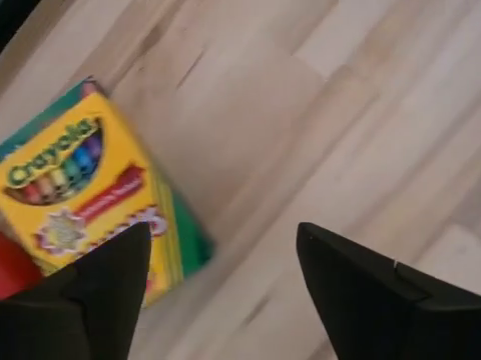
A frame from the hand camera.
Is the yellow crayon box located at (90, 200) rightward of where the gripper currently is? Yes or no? No
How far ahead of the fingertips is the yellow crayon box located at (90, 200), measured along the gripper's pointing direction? 4.2 centimetres
